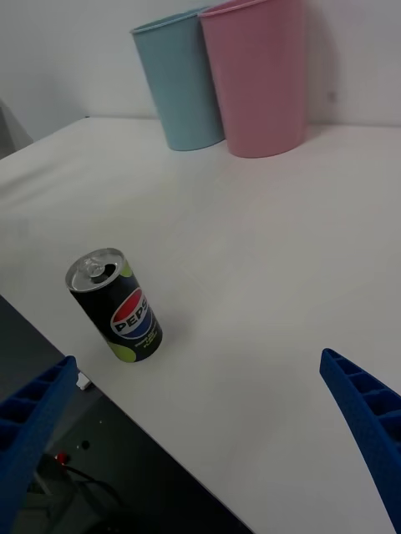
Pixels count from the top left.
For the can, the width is 4.9cm.
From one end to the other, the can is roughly 11.1cm.
